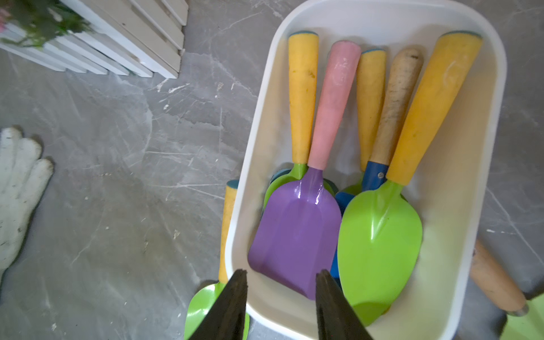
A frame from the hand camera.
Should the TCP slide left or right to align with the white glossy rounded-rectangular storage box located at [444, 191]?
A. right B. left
A
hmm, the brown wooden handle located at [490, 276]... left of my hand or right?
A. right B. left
A
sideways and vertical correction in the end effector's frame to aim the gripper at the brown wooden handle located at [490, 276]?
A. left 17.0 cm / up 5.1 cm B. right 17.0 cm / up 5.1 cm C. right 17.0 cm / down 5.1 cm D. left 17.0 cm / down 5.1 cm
C
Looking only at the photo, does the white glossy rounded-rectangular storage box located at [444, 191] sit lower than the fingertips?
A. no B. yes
A
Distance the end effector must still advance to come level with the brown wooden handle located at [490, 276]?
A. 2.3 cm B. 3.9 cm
B
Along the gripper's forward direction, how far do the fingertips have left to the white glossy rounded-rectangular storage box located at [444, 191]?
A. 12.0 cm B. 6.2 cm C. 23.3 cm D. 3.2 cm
B
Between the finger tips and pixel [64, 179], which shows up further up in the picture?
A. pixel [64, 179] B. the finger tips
A
